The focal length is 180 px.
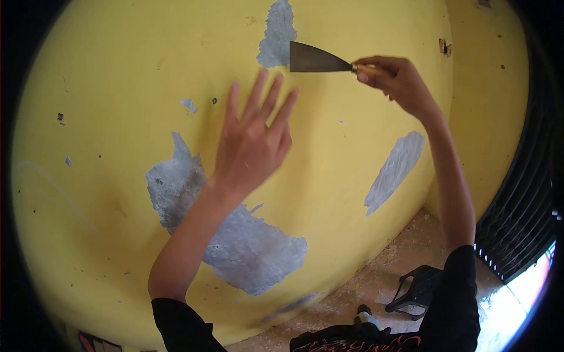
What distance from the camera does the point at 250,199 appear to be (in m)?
0.368

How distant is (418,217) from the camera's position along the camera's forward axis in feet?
5.008

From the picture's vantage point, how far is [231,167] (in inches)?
8.31

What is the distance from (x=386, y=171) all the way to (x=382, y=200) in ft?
0.617

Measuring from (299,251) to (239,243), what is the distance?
0.246 m

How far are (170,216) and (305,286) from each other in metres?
0.812

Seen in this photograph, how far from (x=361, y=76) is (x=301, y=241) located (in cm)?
50.0

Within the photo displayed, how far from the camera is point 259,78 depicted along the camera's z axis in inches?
8.18

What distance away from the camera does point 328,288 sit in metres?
1.103

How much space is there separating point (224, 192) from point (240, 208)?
0.513 feet

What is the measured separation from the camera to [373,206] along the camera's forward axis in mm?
732

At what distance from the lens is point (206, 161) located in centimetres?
27.9

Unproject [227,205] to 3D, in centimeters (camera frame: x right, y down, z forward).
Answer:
(-8.2, 4.3, 22.8)

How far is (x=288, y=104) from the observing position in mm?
218

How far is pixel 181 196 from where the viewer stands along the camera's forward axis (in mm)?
287

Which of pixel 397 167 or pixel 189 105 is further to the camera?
pixel 397 167

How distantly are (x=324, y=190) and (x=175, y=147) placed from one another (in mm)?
388

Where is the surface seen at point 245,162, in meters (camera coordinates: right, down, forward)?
(-0.051, -0.012, 0.209)

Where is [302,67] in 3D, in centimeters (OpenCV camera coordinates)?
(2.3, -17.2, 25.8)
